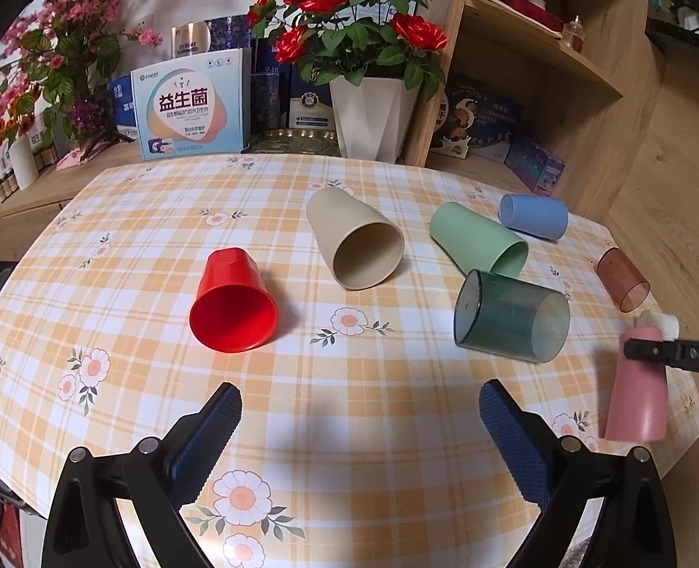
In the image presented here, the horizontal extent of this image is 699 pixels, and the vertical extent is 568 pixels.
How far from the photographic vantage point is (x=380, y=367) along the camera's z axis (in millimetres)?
223

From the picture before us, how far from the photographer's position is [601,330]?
0.283 m

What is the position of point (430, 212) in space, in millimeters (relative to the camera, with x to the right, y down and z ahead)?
(115, -104, 405)

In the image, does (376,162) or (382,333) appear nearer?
(382,333)

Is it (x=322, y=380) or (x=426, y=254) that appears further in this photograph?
(x=426, y=254)

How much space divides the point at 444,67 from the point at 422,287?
14.71 inches

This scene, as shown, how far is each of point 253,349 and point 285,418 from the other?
0.205 feet

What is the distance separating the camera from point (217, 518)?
0.127 metres

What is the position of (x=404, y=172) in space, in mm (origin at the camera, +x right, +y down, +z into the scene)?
(96, -196, 488)

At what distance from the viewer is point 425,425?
0.628 feet

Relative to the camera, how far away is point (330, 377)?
0.695 feet

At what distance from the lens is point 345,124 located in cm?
49.0

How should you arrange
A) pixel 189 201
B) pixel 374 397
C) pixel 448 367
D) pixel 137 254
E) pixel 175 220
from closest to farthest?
pixel 374 397 < pixel 448 367 < pixel 137 254 < pixel 175 220 < pixel 189 201

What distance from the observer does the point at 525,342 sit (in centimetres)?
20.9

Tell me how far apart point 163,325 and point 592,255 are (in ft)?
2.193

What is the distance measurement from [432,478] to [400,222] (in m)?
0.299

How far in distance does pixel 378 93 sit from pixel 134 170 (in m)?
0.478

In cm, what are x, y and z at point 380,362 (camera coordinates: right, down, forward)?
(2.5, 6.2, 22.6)

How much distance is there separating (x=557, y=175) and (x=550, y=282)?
0.458m

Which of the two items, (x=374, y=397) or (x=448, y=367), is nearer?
(x=374, y=397)

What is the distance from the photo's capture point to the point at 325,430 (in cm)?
18.2

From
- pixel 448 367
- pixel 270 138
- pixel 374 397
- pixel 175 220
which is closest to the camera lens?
pixel 374 397

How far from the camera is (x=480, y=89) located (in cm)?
55.5
